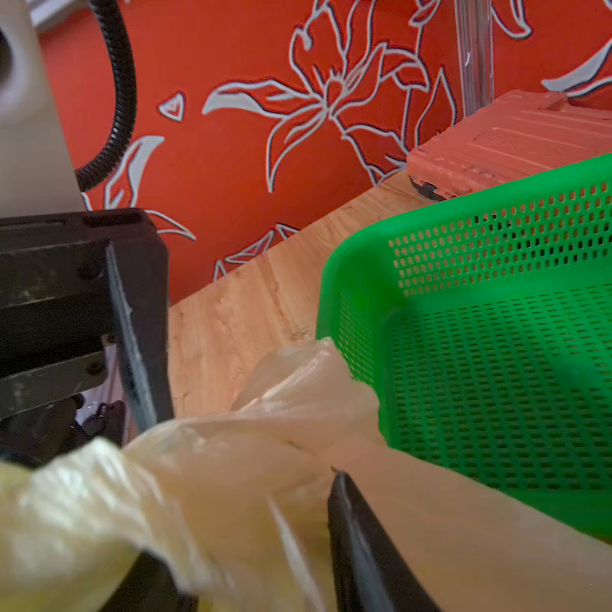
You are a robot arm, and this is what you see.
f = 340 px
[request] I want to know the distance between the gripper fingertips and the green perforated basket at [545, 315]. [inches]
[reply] About 13.5 inches.
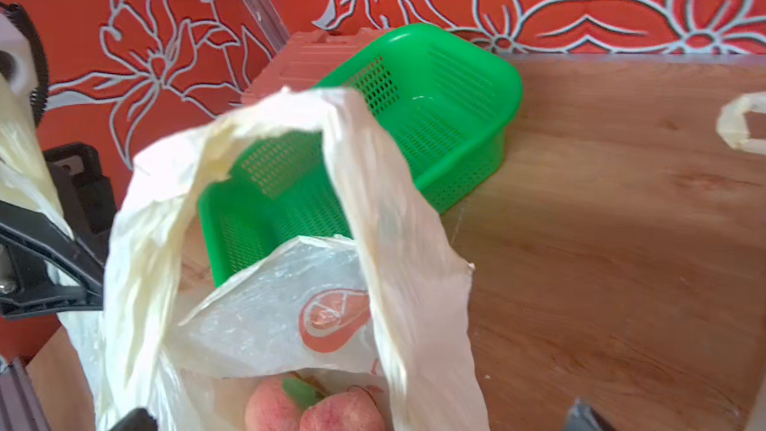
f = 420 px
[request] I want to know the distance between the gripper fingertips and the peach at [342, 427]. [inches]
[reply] About 9.3 inches.
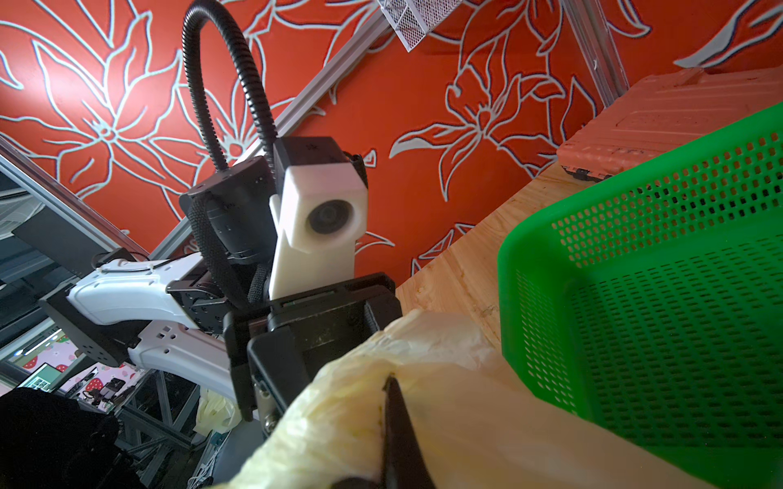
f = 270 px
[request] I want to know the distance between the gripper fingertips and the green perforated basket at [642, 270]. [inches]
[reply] About 14.7 inches.
